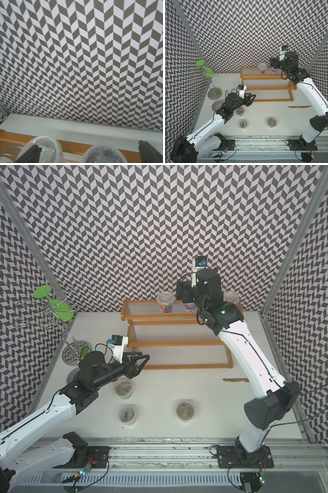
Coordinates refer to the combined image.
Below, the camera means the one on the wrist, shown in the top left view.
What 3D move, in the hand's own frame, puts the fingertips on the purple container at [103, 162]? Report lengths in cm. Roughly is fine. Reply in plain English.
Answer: The fingertips need to go 3 centimeters to the right, 7 centimeters down and 3 centimeters forward.
